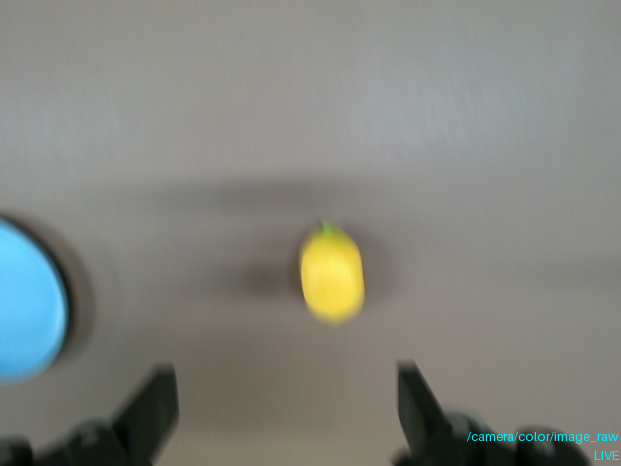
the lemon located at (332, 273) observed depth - 13.2 in
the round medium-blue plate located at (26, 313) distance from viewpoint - 17.2 in
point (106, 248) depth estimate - 16.4 in
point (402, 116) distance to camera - 13.8 in
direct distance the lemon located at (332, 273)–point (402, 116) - 6.3 in
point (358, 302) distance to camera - 13.7 in
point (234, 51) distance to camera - 14.0 in
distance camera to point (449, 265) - 14.8 in
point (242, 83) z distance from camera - 14.2 in
